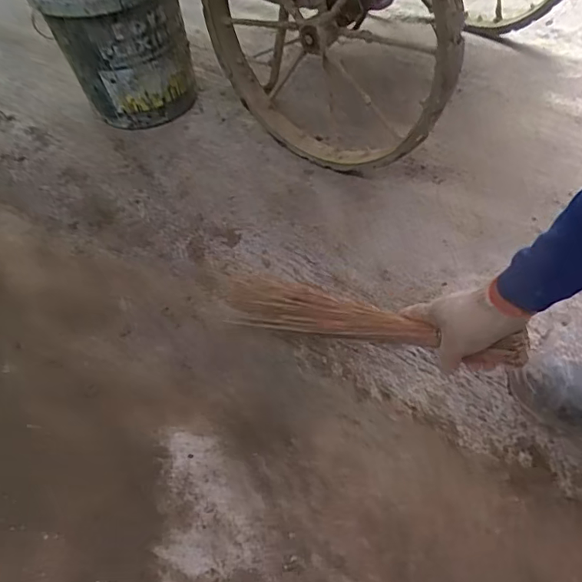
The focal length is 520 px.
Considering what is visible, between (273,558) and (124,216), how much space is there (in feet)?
2.412

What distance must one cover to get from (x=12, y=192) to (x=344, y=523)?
99.7 cm

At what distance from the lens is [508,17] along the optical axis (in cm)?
145.2

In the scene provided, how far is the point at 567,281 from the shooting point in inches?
18.38

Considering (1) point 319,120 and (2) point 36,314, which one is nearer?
(2) point 36,314

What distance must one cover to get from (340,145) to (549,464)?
0.759 metres

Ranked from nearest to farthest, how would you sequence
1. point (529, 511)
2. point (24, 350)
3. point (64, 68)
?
1. point (529, 511)
2. point (24, 350)
3. point (64, 68)

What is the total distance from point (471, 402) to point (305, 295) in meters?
0.306

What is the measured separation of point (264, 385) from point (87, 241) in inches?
20.07

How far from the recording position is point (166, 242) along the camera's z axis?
105.9 centimetres

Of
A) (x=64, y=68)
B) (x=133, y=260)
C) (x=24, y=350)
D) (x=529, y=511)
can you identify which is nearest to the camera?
(x=529, y=511)

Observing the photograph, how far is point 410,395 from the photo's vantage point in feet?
2.649

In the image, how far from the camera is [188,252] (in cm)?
103.8

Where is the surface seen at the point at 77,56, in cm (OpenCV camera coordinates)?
(-43.8, -48.5, 113.4)

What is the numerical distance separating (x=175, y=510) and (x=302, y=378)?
271 millimetres

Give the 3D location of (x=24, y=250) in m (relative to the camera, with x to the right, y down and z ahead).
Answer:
(-0.541, -0.081, 1.112)

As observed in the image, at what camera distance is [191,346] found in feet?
3.018

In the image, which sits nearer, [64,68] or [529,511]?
[529,511]

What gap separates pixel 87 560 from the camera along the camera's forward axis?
727 mm

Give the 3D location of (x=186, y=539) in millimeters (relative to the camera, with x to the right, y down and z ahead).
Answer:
(-144, 345, 728)

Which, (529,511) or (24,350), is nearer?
(529,511)

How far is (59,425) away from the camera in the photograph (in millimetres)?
861

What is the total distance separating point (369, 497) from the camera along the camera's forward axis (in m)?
0.733
